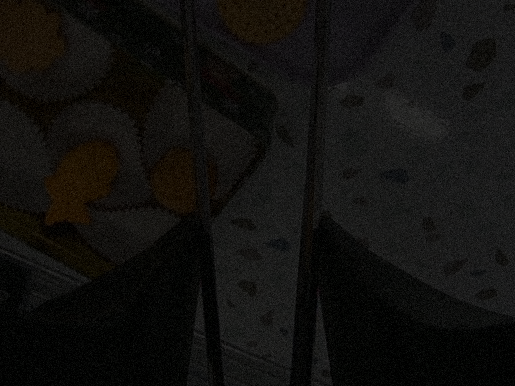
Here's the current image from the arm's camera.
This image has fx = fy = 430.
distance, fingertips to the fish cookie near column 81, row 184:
0.17 metres.
